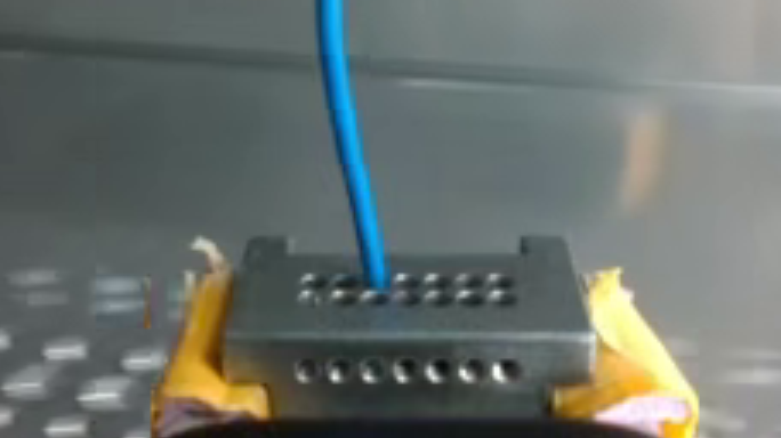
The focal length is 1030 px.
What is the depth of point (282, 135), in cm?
21.6
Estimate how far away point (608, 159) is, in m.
0.201
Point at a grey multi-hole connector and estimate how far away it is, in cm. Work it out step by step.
Location: (457, 343)
Edge pixels: (227, 326), (590, 326)
Span in pixels = 590 - 227 = 363 px
Physical span ≈ 3.9 cm
Depth = focal length · physical span / span in pixels = 1030 · 3.9 / 363 = 11.1 cm
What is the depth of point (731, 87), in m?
0.193
